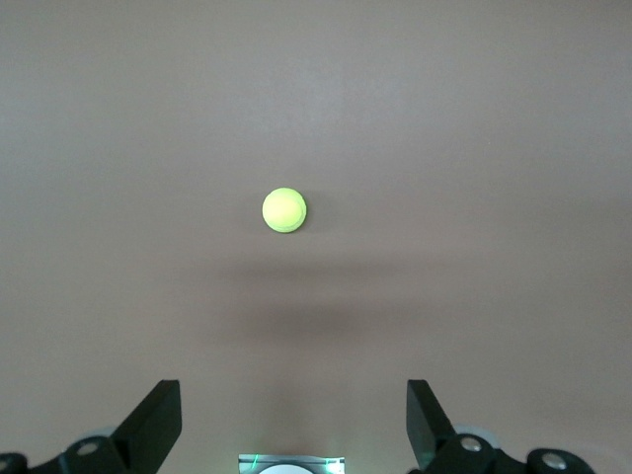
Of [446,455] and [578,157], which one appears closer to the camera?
[446,455]

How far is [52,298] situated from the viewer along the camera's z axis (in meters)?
0.647

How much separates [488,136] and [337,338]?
0.398m

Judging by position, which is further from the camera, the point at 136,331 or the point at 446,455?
the point at 136,331

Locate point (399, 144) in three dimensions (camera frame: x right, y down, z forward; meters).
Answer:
(0.122, -0.147, 0.583)

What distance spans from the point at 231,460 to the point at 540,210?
68.4 cm

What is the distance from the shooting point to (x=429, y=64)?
560 millimetres

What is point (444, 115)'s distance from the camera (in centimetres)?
57.3

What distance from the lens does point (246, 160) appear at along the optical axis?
595 millimetres

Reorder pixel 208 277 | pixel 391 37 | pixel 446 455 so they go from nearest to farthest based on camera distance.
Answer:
pixel 446 455, pixel 391 37, pixel 208 277

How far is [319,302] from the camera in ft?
2.079

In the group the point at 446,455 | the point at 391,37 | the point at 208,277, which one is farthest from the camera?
the point at 208,277

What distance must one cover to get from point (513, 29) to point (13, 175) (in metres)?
0.801

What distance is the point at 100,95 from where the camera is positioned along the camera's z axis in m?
0.583

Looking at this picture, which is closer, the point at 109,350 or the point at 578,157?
the point at 578,157

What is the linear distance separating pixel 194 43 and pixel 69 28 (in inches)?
7.39

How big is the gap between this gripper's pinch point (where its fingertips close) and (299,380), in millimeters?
528

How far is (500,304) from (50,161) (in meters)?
0.760

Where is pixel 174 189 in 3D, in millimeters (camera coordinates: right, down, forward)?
(-230, -83, 606)

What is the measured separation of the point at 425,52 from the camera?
1.828ft

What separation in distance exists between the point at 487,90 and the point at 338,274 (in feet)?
1.175

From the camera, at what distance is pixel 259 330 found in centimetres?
64.6

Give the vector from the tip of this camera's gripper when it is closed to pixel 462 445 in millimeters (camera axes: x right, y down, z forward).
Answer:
(49, -7, -61)

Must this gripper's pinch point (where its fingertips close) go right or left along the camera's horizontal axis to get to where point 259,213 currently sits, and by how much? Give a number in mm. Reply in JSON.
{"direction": "left", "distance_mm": 85}

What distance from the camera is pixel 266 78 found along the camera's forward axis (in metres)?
0.571

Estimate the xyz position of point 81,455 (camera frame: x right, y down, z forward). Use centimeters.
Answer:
(-6.3, 5.7, 10.0)

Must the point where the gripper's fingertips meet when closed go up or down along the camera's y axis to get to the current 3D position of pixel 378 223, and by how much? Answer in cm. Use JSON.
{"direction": "up", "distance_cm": 9.0}
